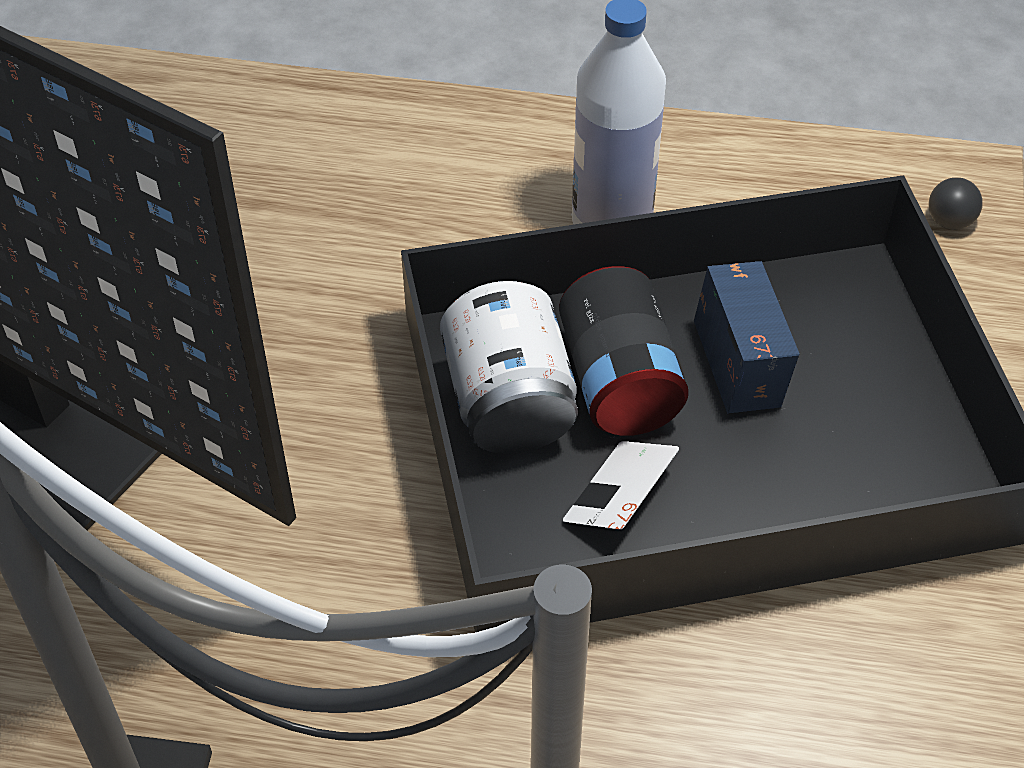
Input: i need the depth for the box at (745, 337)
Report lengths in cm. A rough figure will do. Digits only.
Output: 117
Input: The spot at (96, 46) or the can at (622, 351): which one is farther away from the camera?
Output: spot at (96, 46)
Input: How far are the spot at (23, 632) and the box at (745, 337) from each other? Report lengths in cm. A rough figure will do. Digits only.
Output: 55
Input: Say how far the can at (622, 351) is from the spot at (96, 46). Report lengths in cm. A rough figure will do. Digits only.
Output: 63
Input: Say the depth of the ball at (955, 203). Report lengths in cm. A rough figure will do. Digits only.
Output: 130
